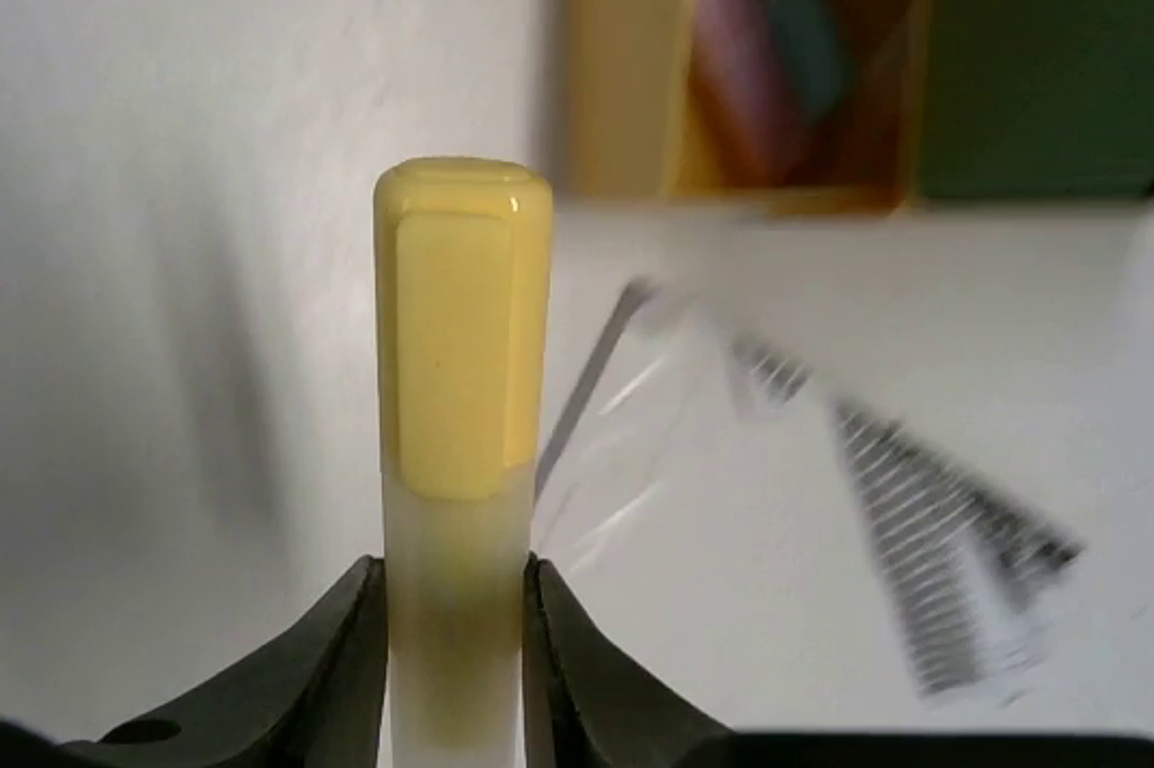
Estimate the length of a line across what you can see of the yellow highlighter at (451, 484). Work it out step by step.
Real size ≈ 2.1 cm
Edges: (385, 484), (531, 484)
Size in pixels = 531 - 385 = 146 px
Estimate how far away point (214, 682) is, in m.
0.09
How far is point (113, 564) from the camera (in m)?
0.27
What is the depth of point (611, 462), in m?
0.31
